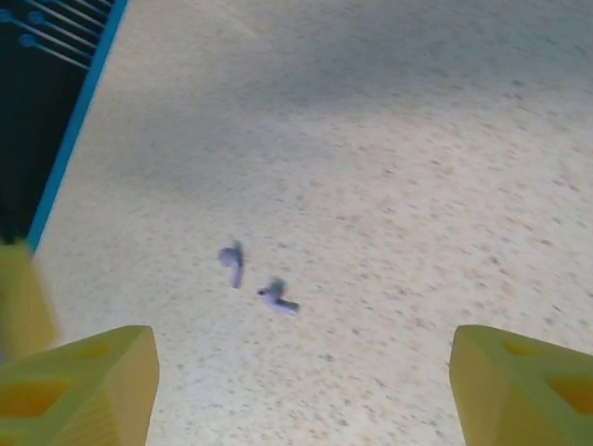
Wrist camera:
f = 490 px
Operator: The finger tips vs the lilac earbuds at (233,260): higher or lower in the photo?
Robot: lower
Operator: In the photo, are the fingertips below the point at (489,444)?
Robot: no
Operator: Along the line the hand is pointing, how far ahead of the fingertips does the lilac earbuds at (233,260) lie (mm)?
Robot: 250 mm
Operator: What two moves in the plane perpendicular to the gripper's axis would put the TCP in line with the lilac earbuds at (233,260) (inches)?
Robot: left 2.1 in, down 6.6 in
